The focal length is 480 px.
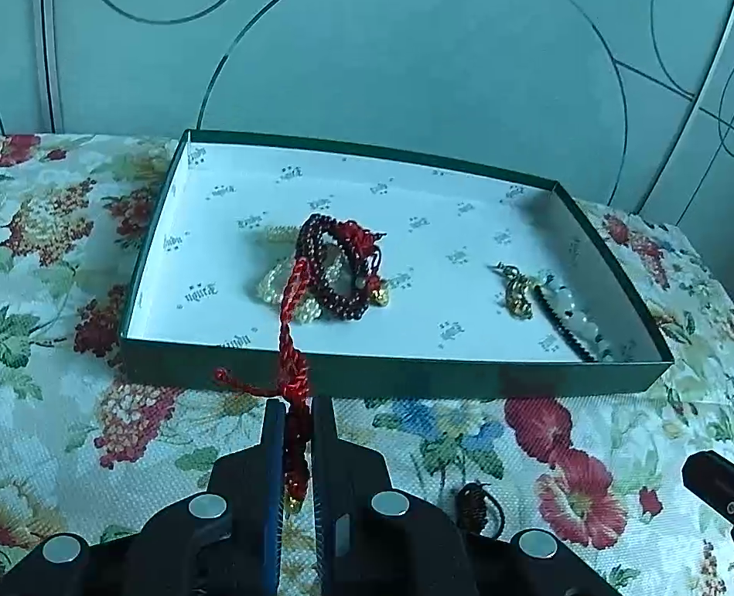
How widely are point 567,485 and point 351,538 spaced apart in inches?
8.11

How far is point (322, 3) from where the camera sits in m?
0.36

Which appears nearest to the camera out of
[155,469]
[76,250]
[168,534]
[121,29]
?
[168,534]

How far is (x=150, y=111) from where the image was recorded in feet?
1.32

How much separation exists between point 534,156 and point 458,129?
0.10 meters

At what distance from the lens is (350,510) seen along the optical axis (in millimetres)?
77

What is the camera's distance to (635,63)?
42.6cm

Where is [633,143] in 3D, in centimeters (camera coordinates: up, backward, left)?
(18.8, -50.4, -33.8)

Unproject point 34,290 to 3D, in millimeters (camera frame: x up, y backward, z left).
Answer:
(4, -231, 196)

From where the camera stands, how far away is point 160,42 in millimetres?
357

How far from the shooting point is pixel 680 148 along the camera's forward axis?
0.52 m

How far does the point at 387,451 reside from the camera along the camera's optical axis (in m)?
0.22

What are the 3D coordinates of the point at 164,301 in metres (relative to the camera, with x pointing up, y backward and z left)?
(-0.002, -0.251, 0.114)

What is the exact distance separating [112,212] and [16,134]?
189 mm

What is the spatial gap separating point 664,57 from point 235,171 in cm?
49.7

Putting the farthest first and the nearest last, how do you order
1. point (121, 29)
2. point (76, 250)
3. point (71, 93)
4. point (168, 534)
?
point (71, 93) → point (121, 29) → point (76, 250) → point (168, 534)

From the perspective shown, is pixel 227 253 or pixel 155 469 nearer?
pixel 155 469

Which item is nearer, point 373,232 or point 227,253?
point 227,253

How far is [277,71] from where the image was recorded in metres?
0.40

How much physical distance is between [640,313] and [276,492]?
0.32 meters

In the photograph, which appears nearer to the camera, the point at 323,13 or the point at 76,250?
the point at 76,250

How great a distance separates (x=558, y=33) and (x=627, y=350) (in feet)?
1.03

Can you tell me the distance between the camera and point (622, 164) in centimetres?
52.4
